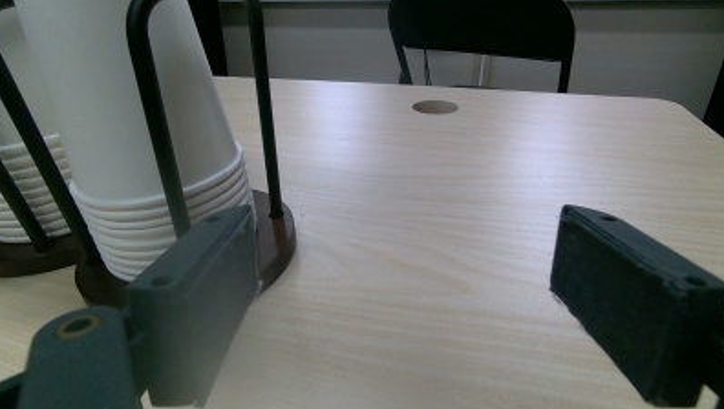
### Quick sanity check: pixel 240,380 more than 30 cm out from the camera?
No.

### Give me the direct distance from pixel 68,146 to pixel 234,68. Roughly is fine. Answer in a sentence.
That's roughly 177 cm.

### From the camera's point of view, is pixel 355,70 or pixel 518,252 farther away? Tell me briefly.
Pixel 355,70, by depth.

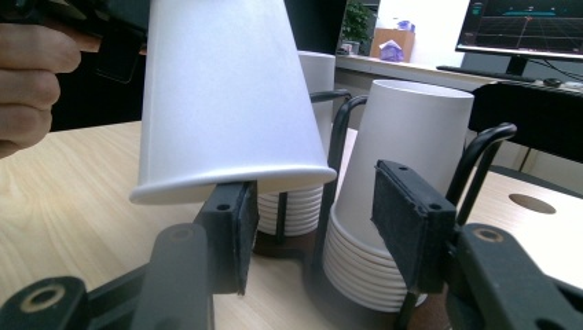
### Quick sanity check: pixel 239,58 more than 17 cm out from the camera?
No.

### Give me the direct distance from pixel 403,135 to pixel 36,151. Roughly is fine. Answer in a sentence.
That's roughly 41 cm.

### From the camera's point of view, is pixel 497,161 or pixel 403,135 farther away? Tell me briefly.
Pixel 497,161, by depth.

